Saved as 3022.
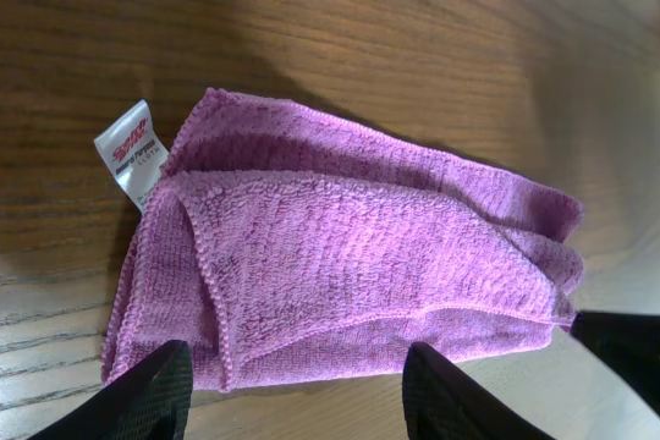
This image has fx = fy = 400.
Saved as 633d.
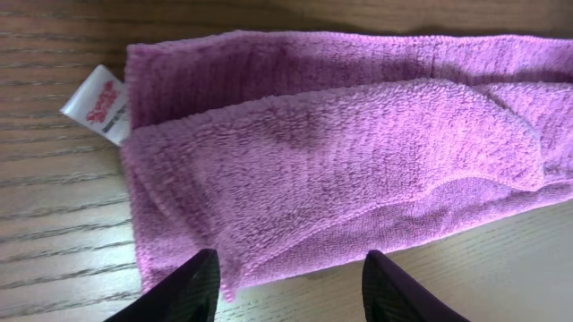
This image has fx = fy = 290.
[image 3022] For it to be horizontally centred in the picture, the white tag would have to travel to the right.
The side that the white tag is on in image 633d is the left.
